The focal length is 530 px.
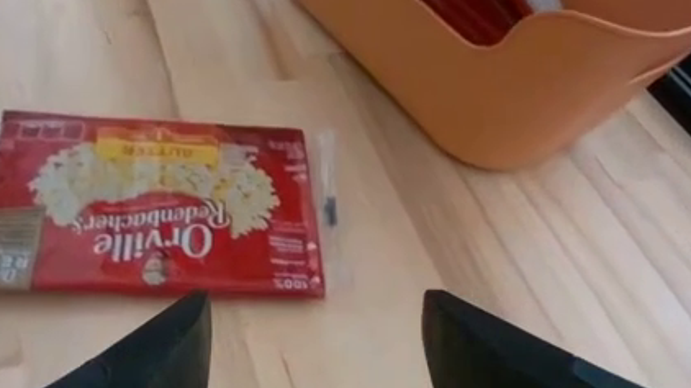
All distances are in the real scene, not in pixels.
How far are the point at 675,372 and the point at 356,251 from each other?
18.1 centimetres

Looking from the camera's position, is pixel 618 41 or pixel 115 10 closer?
pixel 618 41

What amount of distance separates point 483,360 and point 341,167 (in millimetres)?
236

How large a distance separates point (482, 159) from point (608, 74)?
0.268 feet

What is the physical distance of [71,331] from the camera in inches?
8.17

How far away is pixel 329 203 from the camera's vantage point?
0.967 ft

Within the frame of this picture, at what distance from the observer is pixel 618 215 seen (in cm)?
36.4

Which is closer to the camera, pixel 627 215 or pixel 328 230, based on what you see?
pixel 328 230

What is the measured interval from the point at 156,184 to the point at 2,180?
0.07m

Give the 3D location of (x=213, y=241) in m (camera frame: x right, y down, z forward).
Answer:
(-0.063, 0.023, 0.246)

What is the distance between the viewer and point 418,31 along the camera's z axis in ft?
1.04

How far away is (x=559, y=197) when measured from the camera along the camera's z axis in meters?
0.36

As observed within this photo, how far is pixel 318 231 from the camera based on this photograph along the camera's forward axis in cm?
27.4

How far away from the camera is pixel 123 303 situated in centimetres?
22.3

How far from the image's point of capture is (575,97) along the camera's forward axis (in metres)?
0.29

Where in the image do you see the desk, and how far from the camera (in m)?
[408,249], 0.293 m

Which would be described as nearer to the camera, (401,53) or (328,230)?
(328,230)

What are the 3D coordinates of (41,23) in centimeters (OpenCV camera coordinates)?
(-19.0, -10.7, 31.2)
